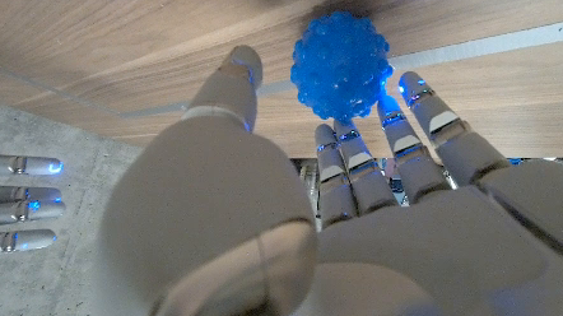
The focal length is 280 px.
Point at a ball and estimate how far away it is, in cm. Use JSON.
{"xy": [340, 64], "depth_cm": 16.5}
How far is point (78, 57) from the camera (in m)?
0.313
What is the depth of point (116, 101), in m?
0.440
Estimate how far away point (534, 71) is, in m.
0.222
